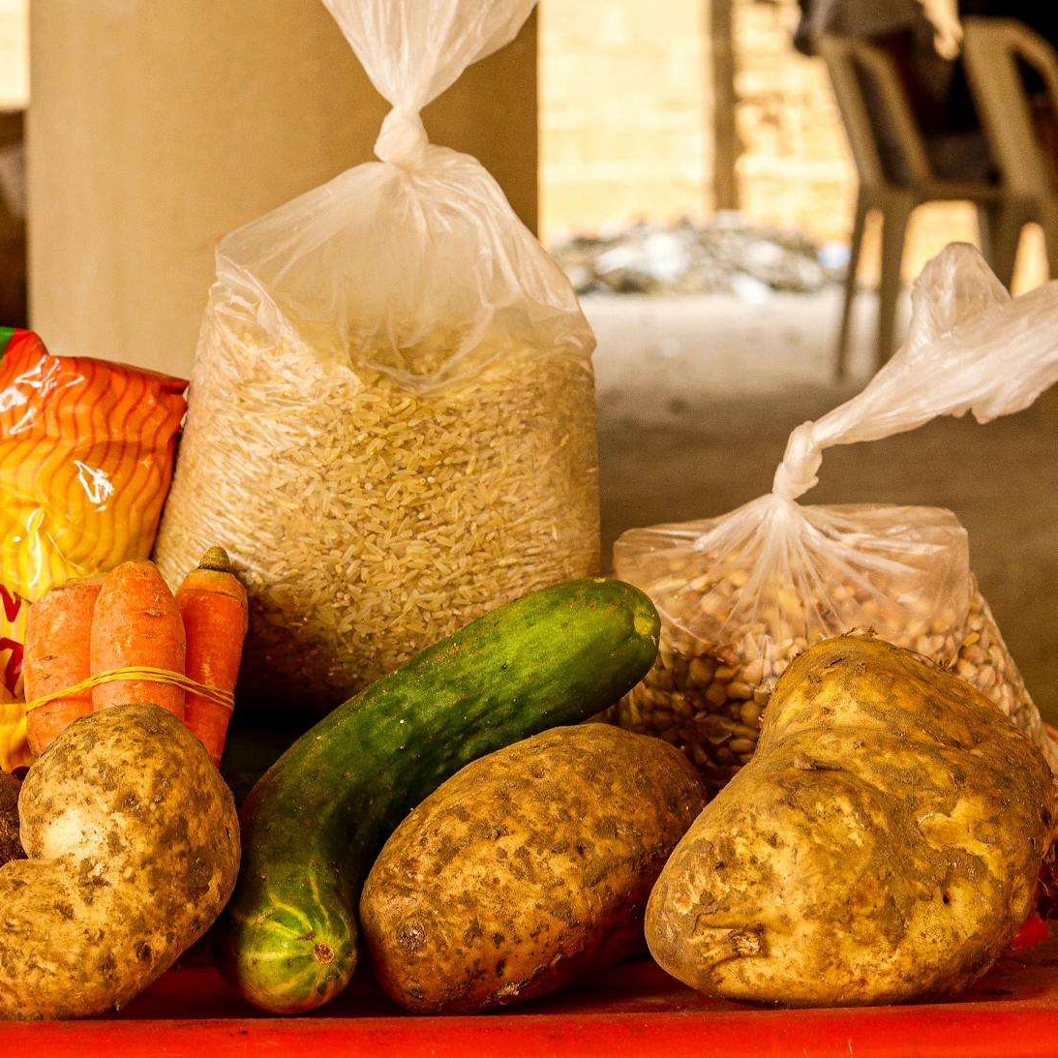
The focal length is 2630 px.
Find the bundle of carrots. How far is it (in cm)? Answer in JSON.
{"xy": [136, 648], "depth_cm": 93.1}
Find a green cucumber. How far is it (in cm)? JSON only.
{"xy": [405, 767], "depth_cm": 93.4}
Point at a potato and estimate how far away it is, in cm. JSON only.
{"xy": [87, 880], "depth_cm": 82.3}
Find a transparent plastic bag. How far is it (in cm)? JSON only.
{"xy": [392, 344], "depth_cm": 103.7}
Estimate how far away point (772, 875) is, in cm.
81.1
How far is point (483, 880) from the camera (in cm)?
85.1
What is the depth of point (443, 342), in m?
1.04
